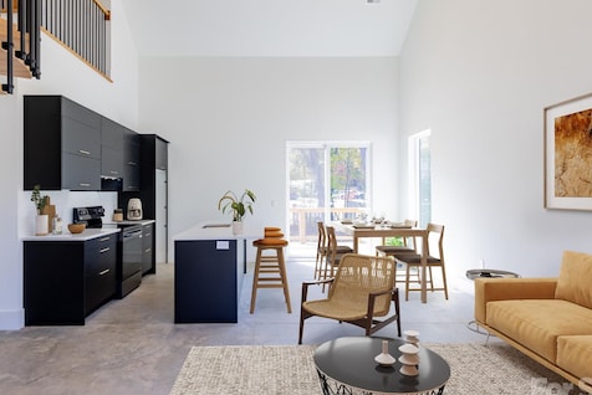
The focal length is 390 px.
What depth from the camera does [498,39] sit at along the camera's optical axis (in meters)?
4.47

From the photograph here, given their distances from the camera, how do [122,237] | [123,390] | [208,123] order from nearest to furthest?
1. [123,390]
2. [122,237]
3. [208,123]

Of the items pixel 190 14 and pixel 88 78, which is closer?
pixel 88 78

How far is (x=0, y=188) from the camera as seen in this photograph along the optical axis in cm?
354

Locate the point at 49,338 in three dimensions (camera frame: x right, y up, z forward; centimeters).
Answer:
(-225, -129, 343)

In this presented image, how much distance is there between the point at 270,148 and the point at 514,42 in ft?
13.4

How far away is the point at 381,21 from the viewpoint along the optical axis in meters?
6.68

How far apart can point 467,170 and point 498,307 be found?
2357mm

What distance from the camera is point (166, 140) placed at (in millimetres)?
6750

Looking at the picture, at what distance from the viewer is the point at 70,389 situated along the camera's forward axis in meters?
2.59

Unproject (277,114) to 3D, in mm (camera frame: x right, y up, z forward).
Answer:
(-352, 1534, 7216)

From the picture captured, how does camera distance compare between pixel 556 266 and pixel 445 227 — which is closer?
pixel 556 266

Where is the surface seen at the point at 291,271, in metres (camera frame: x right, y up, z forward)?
(-0.09, -1.20, 6.48)

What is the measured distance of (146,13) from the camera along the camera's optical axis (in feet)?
20.3

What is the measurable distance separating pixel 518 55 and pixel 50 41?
4.86 m

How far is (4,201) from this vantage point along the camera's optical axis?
11.6 ft

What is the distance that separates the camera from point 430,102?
616 centimetres

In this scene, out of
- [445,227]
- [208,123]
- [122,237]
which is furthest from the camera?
[208,123]

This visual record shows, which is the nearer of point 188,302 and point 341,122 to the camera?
point 188,302

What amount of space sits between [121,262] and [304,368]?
9.33ft

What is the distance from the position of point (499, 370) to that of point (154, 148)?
5355mm

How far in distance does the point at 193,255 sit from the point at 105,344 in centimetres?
111

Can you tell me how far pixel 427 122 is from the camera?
631 centimetres
